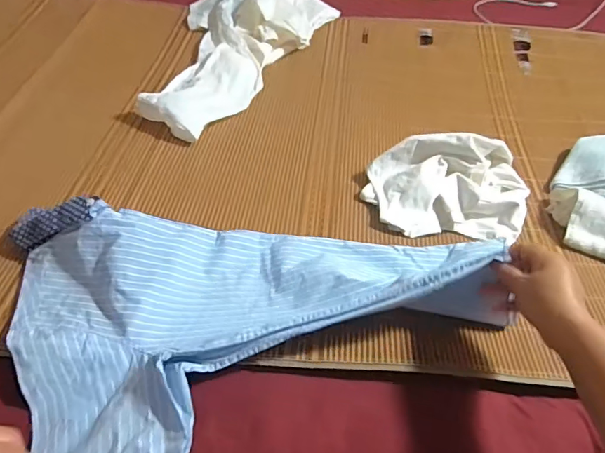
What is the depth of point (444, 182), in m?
0.712
